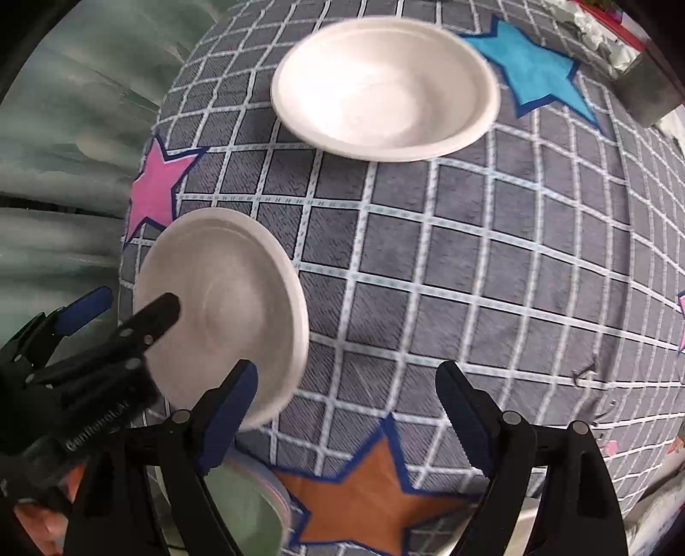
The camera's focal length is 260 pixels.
How far would I have to move to get from the spot at pixel (499, 87) to the table at (471, 265) in a straight line? Tell me briefly.
15.0 centimetres
Tell me the distance between the spot at pixel (265, 181) and the spot at pixel (336, 313). Tell me briefly.
Roughly 10.0 centimetres.
Tell me the distance from the viewpoint to the table at (471, 265). Tell me briefly.
Maybe 14.4 centimetres.
Figure out the depth difference between the spot at pixel (157, 166) and the closer spot at pixel (540, 232)
Tell me briefly.
I'd say 4.4 centimetres.
I'd like to know the distance between the spot at pixel (469, 217) and the spot at pixel (489, 181). Tell me briefly.
It's about 3.1 centimetres.
What distance separates the spot at pixel (157, 166) from the spot at pixel (540, 232)? Tell me briefly.
About 31.2 centimetres.
How far away does the spot at pixel (336, 313) sit from the point where this was shot? Tell me briefly.
15.6 centimetres from the camera.
